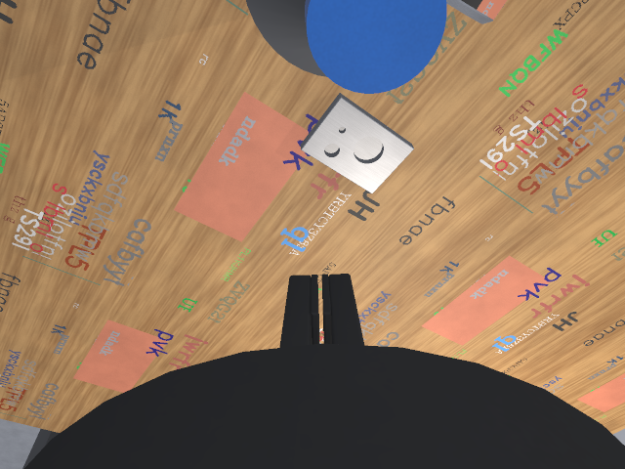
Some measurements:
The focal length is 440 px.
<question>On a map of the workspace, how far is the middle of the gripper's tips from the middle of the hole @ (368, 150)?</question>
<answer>9.1 cm</answer>
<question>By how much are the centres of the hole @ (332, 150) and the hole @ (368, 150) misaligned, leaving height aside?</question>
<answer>2.9 cm</answer>
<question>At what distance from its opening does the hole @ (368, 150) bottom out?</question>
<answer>0.6 cm</answer>
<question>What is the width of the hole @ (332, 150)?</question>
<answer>1.2 cm</answer>
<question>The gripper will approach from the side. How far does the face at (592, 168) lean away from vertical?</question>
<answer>90 degrees</answer>
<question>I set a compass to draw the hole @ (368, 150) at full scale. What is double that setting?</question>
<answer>2.4 cm</answer>
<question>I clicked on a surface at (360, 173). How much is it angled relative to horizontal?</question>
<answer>0 degrees</answer>
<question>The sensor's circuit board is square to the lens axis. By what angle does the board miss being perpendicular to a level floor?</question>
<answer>51 degrees</answer>
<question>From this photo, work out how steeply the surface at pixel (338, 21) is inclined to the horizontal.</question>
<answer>0 degrees</answer>
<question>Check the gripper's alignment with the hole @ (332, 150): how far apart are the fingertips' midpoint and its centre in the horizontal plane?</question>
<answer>7.8 cm</answer>
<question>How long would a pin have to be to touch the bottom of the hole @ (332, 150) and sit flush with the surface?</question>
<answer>0.7 cm</answer>
